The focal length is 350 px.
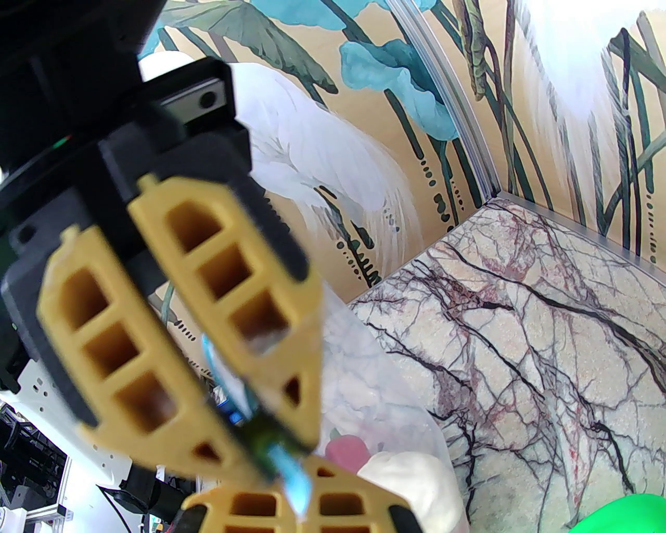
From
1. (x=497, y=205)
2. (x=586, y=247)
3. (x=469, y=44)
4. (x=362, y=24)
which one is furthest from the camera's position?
(x=497, y=205)

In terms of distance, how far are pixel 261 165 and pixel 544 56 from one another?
1.541ft

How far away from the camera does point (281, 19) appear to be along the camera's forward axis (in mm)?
453

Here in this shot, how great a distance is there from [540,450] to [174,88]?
0.388 m

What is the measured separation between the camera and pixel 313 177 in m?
0.576

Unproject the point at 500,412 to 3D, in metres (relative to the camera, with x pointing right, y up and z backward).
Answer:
(0.214, -0.153, -0.303)

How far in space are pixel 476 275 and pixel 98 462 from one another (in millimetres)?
563

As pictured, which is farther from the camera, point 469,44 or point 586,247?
point 469,44

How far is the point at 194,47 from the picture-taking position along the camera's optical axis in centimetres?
44.8

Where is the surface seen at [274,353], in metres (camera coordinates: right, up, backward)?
(-0.005, -0.016, -0.066)

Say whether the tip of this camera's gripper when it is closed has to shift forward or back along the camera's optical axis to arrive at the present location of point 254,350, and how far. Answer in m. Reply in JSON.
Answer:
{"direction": "back", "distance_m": 0.023}

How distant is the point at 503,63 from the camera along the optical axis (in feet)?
1.207

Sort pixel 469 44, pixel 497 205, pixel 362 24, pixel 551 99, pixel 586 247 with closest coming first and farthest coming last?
1. pixel 551 99
2. pixel 586 247
3. pixel 469 44
4. pixel 362 24
5. pixel 497 205

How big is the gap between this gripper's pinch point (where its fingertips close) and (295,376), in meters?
0.036

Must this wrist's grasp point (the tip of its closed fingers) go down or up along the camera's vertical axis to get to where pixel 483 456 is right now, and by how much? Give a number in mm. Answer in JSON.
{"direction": "down", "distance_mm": 141}

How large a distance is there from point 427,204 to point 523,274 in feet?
0.869

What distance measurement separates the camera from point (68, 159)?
6.8 centimetres

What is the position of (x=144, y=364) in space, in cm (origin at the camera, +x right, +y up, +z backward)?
(-2.8, -1.7, -5.7)

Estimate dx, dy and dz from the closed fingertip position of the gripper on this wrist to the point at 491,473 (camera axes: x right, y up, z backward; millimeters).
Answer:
(186, -152, -167)

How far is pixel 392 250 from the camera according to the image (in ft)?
2.168

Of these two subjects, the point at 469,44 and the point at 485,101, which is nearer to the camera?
the point at 469,44

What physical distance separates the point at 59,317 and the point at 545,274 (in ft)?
1.674

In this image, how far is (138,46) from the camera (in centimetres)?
7.5

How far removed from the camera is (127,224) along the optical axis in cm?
8.0

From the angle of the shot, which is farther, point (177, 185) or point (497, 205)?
point (497, 205)

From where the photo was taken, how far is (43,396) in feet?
0.854
